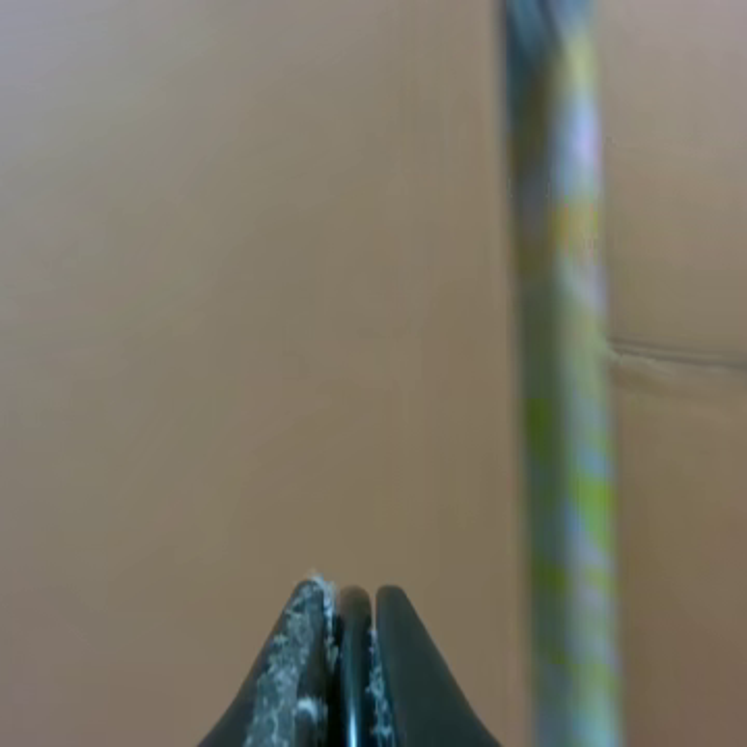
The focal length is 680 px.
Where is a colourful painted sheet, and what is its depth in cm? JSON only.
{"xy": [565, 467], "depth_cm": 41.1}
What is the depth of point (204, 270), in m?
0.304
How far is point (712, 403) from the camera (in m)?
0.318
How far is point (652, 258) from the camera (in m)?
0.334
